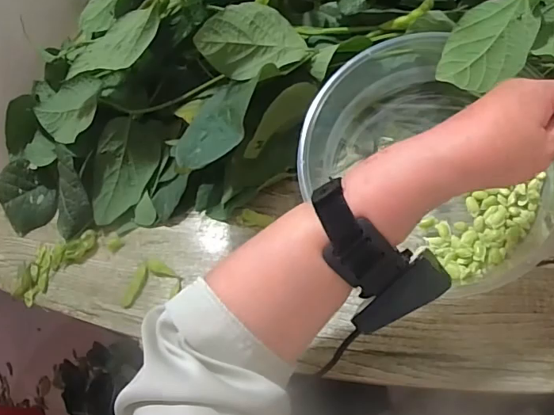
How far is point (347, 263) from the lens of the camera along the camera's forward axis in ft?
0.945

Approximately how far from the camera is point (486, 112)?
271 mm

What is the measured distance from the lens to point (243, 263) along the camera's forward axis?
30.0 cm

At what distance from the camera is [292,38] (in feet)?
1.542

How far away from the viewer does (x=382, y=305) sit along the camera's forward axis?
0.319m

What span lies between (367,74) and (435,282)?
0.747ft

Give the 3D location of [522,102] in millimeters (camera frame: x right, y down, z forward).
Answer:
(149, -66, 267)

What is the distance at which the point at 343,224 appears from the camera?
0.288 m

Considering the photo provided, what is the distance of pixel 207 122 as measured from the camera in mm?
454

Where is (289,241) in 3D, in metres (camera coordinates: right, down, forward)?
(0.007, 0.020, 0.292)

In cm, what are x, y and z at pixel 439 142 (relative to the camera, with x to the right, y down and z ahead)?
(9.5, -3.9, 27.4)

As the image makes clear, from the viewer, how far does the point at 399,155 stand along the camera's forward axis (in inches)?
11.00

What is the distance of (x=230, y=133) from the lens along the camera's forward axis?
42.3 centimetres
